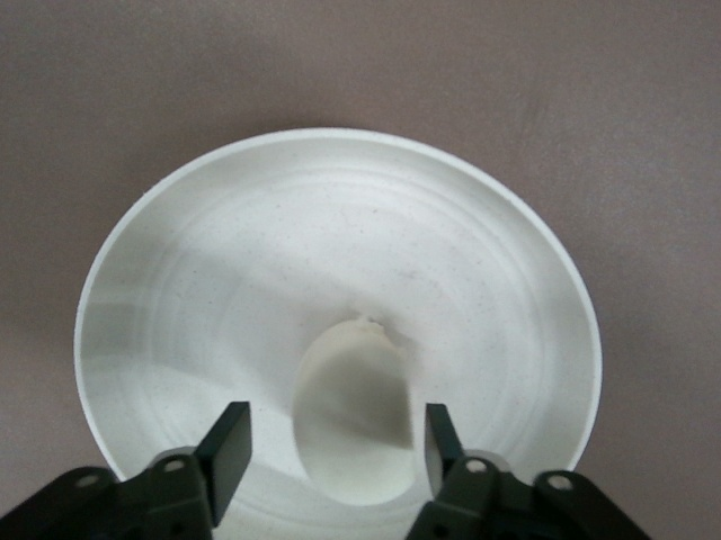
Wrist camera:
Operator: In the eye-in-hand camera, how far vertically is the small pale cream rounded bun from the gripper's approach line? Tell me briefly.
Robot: Just 0.019 m up.
